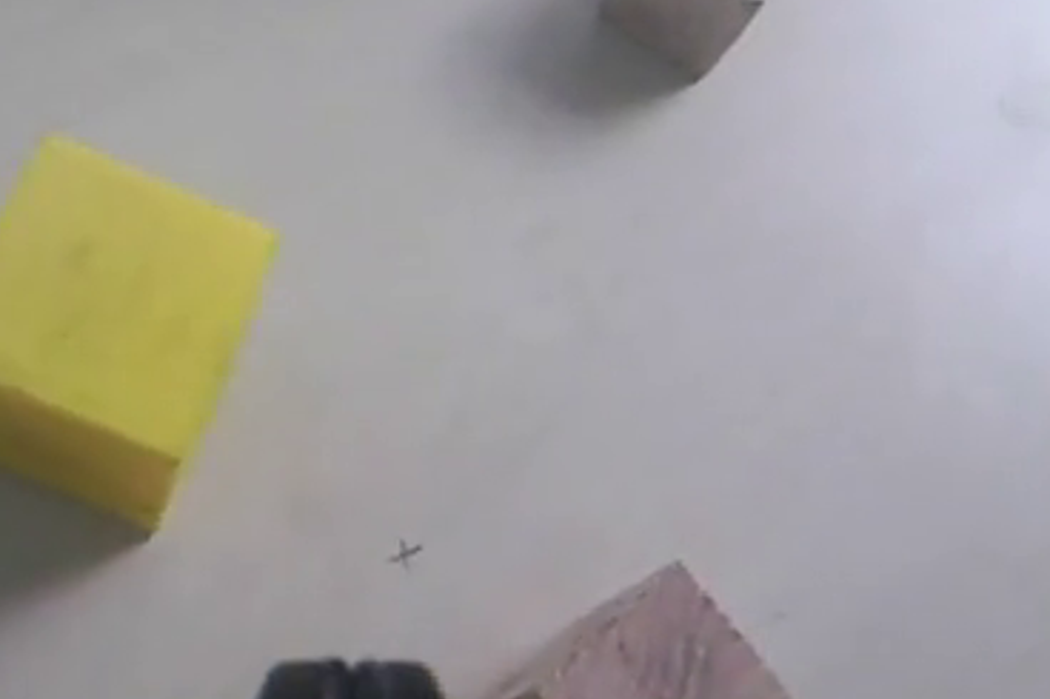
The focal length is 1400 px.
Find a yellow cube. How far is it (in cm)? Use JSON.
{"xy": [78, 355], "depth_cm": 30.0}
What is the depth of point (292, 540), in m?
0.36
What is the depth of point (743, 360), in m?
0.41
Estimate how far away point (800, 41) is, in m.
0.45
